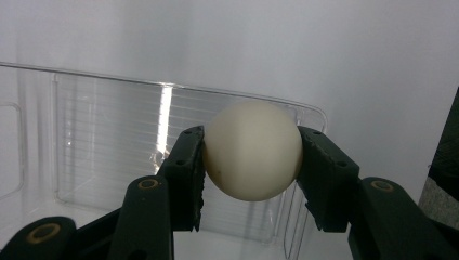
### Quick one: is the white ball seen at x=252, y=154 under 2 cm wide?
nope

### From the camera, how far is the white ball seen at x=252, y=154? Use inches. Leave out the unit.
3.0

